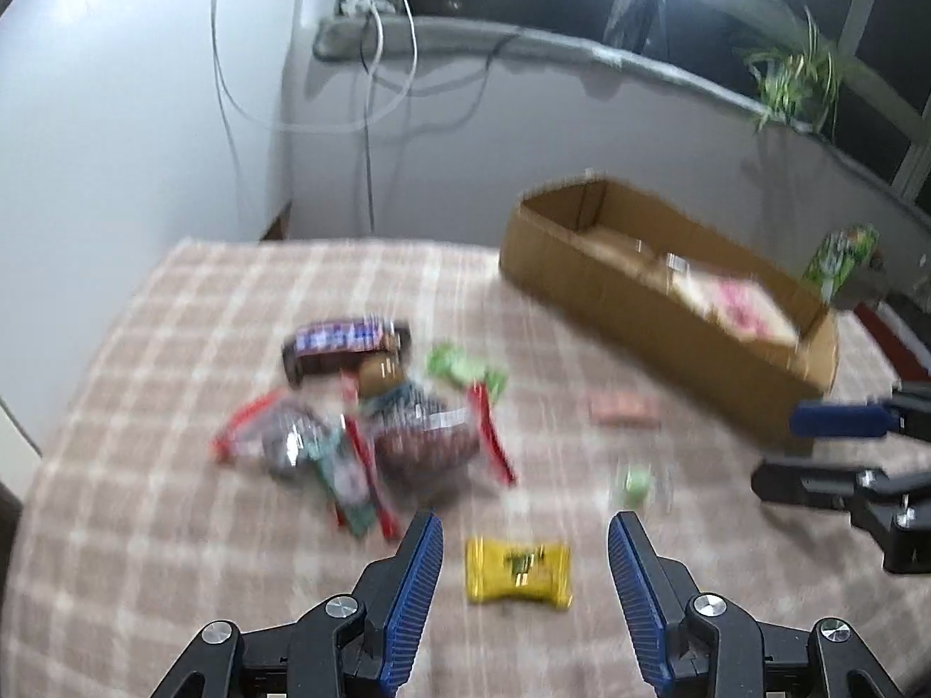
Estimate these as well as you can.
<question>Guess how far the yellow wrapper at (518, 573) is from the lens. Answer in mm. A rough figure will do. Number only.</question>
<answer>177</answer>
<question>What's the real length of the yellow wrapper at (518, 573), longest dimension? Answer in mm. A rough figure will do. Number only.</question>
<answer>47</answer>
